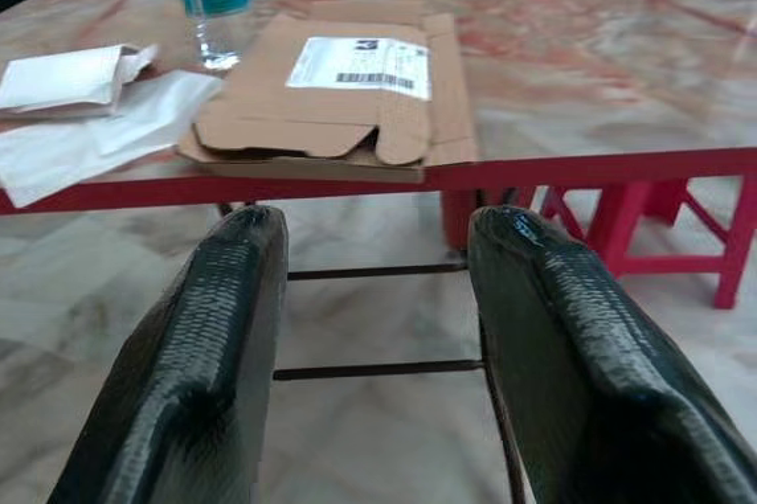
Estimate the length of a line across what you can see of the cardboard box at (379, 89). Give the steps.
Actual size ≈ 16.1 cm
Edge pixels: (226, 85), (466, 92)
Size in the image = √((466 − 226)² + (92 − 85)²) = 240 px
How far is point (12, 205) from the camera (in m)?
0.309
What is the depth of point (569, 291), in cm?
6.6
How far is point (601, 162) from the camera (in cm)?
30.2
